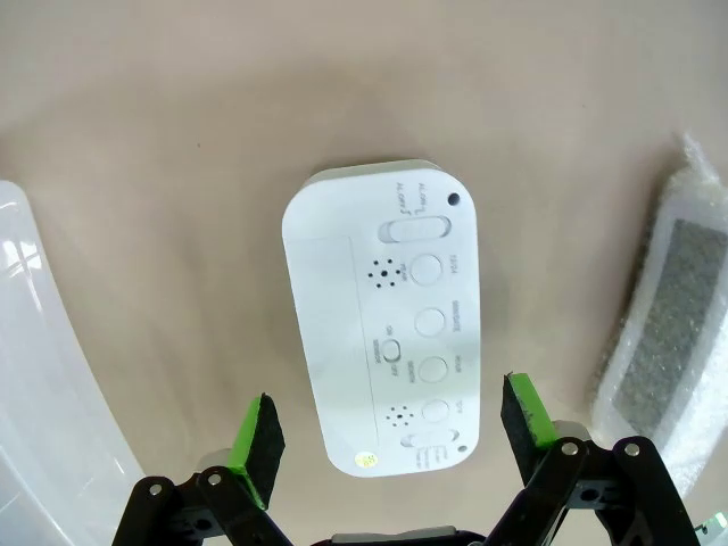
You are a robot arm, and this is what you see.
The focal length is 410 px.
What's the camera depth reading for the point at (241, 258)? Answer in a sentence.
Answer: It's about 19.4 centimeters away.
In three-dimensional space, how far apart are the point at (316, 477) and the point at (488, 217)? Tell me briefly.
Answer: Straight line: 18.6 centimeters.
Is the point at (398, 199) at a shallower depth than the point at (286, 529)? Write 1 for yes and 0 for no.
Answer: 1
